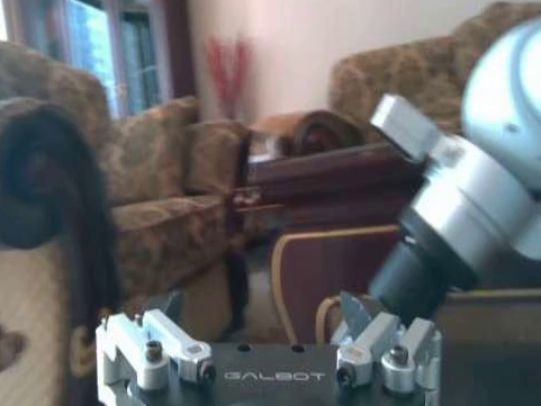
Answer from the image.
Which one is deeper in the image, pixel (x=248, y=46) or pixel (x=306, y=333)?
Pixel (x=248, y=46).
What depth would a depth sensor at the camera report for pixel (x=368, y=272)?
67.2 centimeters.
dist pixel (x=368, y=272) to pixel (x=305, y=56)?
218.7 centimeters.
Can you tell if pixel (x=73, y=397) is more than 140 centimeters away from the camera? Answer yes or no.
No.
Let me know whether pixel (x=213, y=315) is farther from the camera than 200 centimeters. Answer yes or no.
No.
Quick one: pixel (x=305, y=56) or pixel (x=317, y=292), which is farther out from the camera?
Pixel (x=305, y=56).
